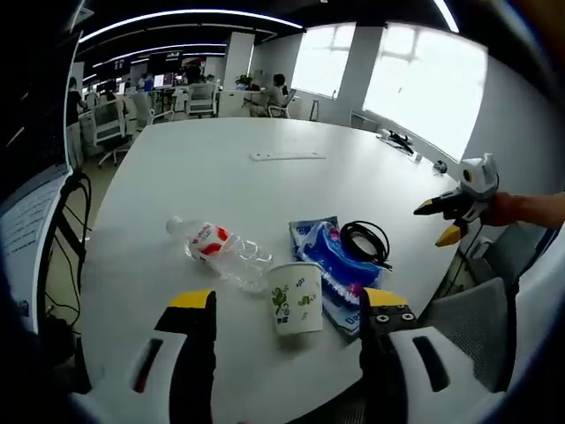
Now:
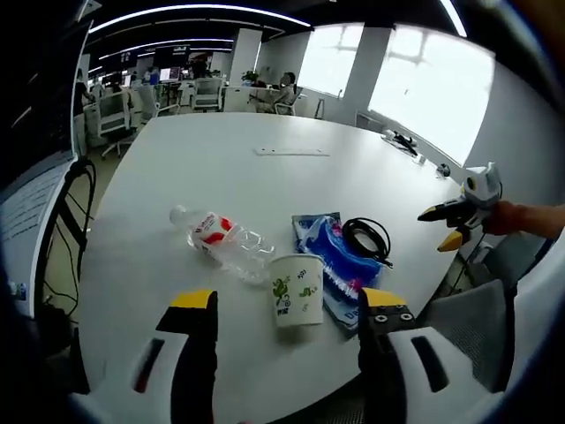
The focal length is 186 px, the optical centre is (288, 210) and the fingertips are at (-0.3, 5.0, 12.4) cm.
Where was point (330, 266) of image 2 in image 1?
[329, 272]
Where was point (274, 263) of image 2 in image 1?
[273, 272]
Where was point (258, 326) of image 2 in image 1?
[258, 334]
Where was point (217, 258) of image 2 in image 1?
[215, 268]
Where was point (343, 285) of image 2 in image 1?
[343, 290]
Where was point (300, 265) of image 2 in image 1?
[298, 273]
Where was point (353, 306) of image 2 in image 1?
[353, 310]
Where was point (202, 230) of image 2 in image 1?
[199, 241]
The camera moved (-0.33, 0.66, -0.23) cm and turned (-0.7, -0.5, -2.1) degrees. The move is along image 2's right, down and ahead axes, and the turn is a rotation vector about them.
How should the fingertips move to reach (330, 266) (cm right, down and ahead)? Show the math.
Match in image 1: (329, 272)
Lens distortion: small
Corrected for the turn = (329, 272) rotated by (0.7, 0.5, 2.1) degrees = (328, 271)
Parallax in y = 271 - 266 = 5 px, too small to triangulate
Estimated depth ≈ 26.3 cm
Right of the camera ≈ 6.3 cm
Down from the camera ≈ 8.3 cm
Offset = (right, down, depth) - fingertips = (6.3, 8.3, 26.3) - (-0.3, 5.0, 12.4) = (6.6, 3.3, 13.9) cm
Between the fingers? no
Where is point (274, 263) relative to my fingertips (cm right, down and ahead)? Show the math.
Match in image 1: (273, 272)
Lens distortion: small
Corrected for the turn = (273, 272) rotated by (0.7, 0.5, 2.1) degrees = (272, 269)
Parallax in y = 269 - 263 = 6 px, too small to triangulate
Estimated depth ≈ 21.4 cm
Right of the camera ≈ -1.6 cm
Down from the camera ≈ 6.3 cm
Offset = (right, down, depth) - fingertips = (-1.6, 6.3, 21.4) - (-0.3, 5.0, 12.4) = (-1.3, 1.3, 9.0) cm
Between the fingers? no
